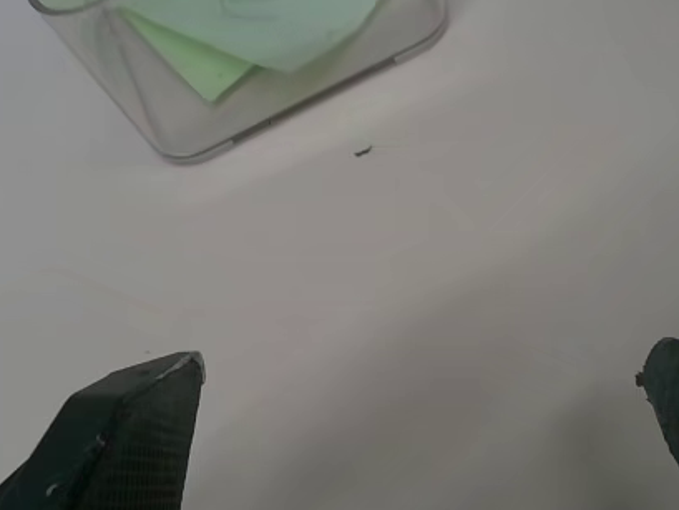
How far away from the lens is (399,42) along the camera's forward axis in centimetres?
19.4

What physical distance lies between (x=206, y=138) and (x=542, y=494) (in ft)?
0.428

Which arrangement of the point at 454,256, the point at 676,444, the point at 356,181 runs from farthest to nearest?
the point at 356,181 > the point at 454,256 > the point at 676,444

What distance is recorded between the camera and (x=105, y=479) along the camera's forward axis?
0.213 feet

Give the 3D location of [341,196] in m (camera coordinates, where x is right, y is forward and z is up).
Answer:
(0.001, 0.180, 0.015)

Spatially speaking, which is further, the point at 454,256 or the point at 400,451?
the point at 454,256

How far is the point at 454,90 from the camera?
0.620ft

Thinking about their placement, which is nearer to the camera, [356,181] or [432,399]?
[432,399]

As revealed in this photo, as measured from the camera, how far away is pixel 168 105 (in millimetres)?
178

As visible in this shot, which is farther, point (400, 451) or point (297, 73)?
point (297, 73)

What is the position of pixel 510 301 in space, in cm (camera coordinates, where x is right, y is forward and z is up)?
(3.9, 14.8, -1.1)

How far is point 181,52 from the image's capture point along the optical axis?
17.1cm

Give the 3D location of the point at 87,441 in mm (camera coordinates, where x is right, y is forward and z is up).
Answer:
(-26, 67, -19)

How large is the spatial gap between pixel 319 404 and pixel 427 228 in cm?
5.4

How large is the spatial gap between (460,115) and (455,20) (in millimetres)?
37

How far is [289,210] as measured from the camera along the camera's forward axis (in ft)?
0.599

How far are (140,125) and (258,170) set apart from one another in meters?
0.034

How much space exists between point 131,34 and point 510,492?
0.135 m

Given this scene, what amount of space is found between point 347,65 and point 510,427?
0.114 meters

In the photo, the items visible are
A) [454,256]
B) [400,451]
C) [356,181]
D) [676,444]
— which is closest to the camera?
[676,444]

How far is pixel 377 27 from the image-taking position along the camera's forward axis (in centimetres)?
19.1

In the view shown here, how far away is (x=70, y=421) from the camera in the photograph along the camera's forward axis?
2.76 inches

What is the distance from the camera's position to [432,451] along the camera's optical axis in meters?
0.129
